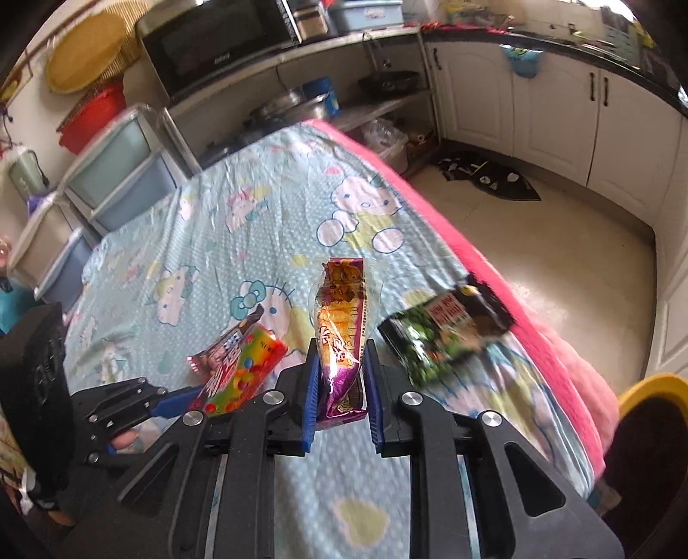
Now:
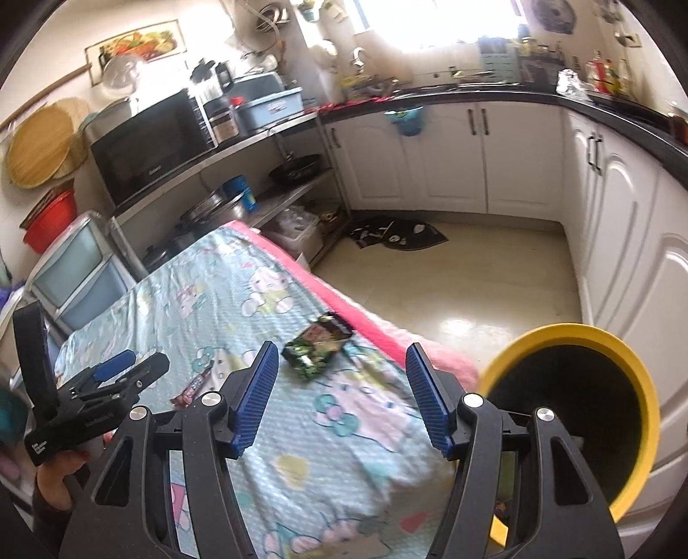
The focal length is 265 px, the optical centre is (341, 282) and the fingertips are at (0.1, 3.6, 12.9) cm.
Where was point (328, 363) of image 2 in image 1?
[455, 368]
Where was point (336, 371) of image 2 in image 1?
[465, 382]
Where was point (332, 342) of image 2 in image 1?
[471, 335]
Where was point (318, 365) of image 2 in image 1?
[441, 368]
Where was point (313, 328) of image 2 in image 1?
[444, 300]
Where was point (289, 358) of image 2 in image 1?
[393, 341]
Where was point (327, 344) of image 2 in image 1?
[462, 335]
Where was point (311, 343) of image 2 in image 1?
[436, 325]
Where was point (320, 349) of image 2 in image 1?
[450, 340]
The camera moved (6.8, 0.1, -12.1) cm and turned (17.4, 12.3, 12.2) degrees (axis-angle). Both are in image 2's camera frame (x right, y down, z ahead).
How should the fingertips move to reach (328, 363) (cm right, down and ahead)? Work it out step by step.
Same point in image 1: (455, 368)
Lens distortion: too large to triangulate
Depth ~ 26.3 cm
Right of the camera ~ -1.4 cm
Down from the camera ~ 8.4 cm
Offset = (right, down, depth) - fingertips = (-1.4, 8.4, 26.3) - (0.1, 3.6, 12.9) = (-1.5, 4.8, 13.4) cm
Between the fingers? no
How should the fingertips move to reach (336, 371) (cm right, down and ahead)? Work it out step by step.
Same point in image 1: (465, 382)
Lens distortion: too large to triangulate
Depth ~ 25.5 cm
Right of the camera ~ -0.6 cm
Down from the camera ~ 8.9 cm
Offset = (right, down, depth) - fingertips = (-0.6, 8.9, 25.5) - (0.1, 3.6, 12.9) = (-0.7, 5.3, 12.6) cm
Between the fingers? no
